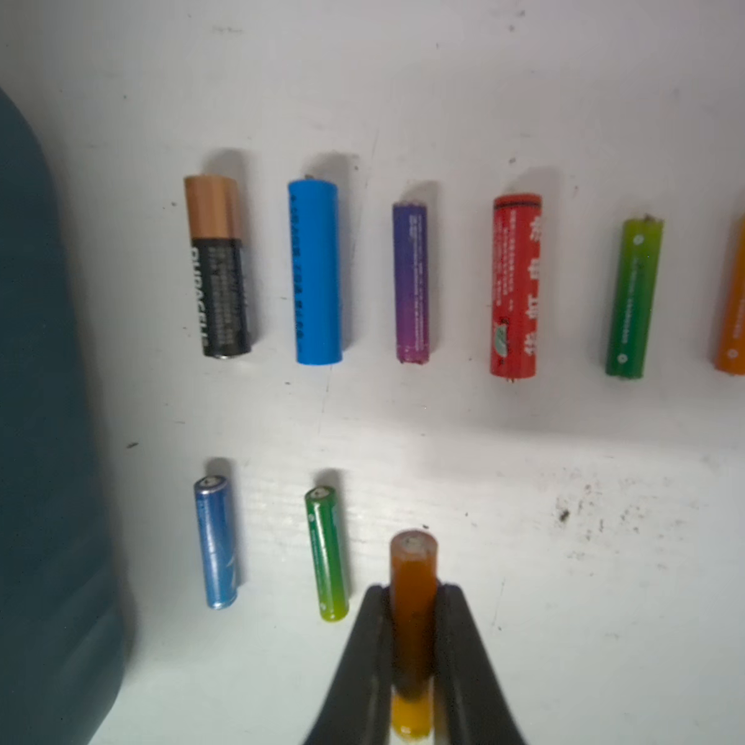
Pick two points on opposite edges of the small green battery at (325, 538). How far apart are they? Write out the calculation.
Physical size: about 4.6 cm
Edges: (320, 486), (335, 621)
Size in pixels = sqrt((335 - 320)^2 + (621 - 486)^2) = 136 px
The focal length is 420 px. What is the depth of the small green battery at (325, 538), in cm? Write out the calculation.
Depth = focal length * physical size / size in pixels = 420 * 4.6 / 136 = 14.2 cm
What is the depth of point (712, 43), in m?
0.11
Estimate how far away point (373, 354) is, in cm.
13.4
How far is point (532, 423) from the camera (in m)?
0.14
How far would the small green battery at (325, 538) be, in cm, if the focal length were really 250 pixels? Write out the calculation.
Depth = focal length * physical size / size in pixels = 250 * 4.6 / 136 = 8.5 cm
